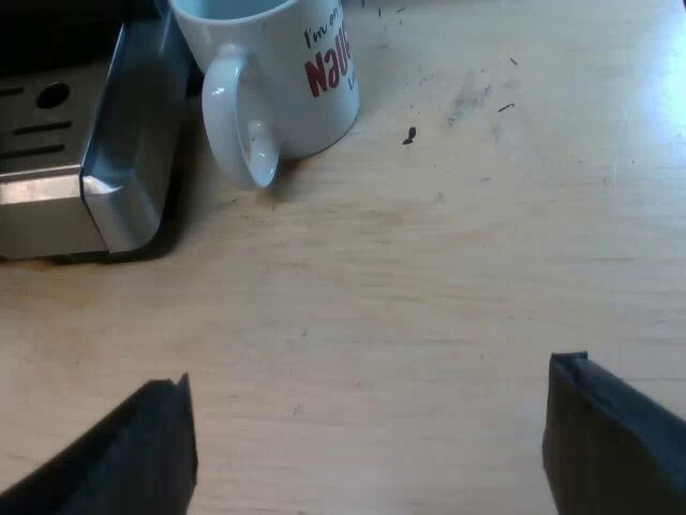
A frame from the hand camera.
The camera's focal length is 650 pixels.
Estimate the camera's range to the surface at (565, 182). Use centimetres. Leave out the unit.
33.3
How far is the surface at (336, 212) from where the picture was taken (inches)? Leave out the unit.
13.7
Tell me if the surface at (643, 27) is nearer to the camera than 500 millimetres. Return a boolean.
True
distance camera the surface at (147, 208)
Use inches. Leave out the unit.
12.9
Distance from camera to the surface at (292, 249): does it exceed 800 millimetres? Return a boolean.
False
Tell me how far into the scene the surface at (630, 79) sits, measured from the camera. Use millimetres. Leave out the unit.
362
